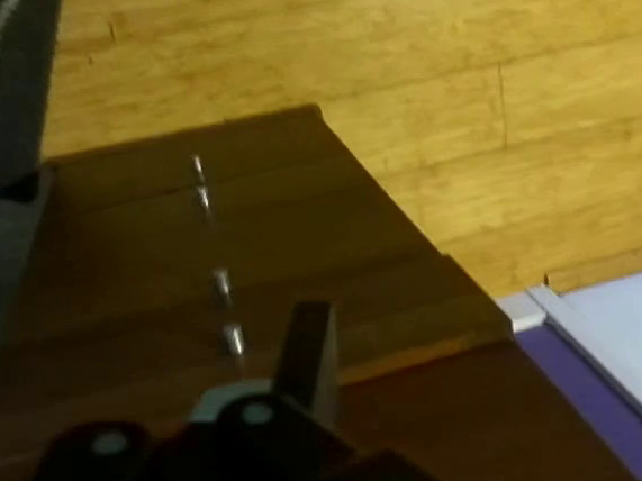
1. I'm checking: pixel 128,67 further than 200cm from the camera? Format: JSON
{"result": false}
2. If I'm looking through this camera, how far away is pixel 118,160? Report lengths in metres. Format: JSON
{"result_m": 1.086}
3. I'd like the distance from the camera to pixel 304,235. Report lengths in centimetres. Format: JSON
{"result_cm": 73.2}
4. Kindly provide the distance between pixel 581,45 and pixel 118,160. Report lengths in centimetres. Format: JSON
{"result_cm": 68.3}
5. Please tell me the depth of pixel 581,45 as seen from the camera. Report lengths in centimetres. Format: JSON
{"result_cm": 120.1}
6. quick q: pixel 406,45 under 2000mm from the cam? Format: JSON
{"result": true}
